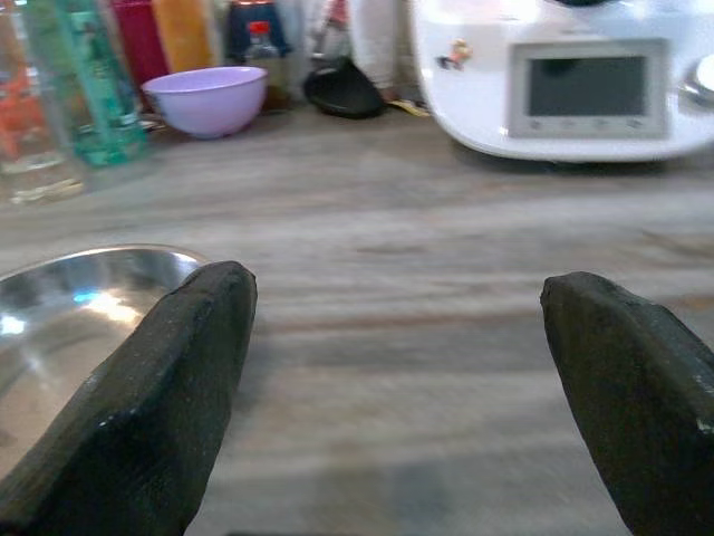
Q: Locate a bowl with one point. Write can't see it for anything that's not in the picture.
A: (77,324)
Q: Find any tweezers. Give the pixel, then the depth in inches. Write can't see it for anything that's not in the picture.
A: can't see it
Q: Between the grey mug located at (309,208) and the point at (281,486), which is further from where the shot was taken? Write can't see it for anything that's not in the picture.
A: can't see it
